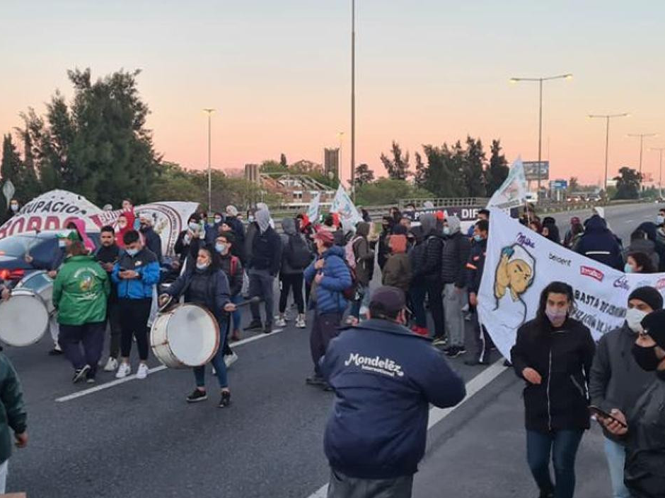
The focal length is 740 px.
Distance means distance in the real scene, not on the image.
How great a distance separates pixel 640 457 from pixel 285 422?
14.2 feet

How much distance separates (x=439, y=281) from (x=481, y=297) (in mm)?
2606

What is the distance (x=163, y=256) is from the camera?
13921 millimetres

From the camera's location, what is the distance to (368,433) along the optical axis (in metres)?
3.45

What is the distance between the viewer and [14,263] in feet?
38.4

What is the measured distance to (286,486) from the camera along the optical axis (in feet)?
18.1

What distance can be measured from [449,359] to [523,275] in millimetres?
2650

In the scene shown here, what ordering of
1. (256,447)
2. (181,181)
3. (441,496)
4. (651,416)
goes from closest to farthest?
(651,416), (441,496), (256,447), (181,181)

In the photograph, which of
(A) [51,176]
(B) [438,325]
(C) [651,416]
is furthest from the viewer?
(A) [51,176]

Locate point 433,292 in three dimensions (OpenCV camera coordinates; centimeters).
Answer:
(141, 61, 1041)

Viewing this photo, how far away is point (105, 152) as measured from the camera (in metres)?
42.7

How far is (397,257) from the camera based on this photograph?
32.5 ft

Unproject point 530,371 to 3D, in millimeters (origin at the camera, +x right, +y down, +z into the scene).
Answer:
(1219, 752, 4579)

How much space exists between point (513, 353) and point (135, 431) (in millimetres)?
3708

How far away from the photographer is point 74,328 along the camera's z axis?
8.27 meters

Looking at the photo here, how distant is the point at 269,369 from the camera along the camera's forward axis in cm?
917

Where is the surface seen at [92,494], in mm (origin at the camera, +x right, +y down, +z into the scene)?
(-1731, 1774, 5338)

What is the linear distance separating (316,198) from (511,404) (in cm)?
1365

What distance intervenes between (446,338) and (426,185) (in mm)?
62668

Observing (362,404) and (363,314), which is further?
(363,314)

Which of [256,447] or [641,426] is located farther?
[256,447]

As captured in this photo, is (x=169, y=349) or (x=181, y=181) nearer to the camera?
(x=169, y=349)

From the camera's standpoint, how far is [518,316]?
725cm
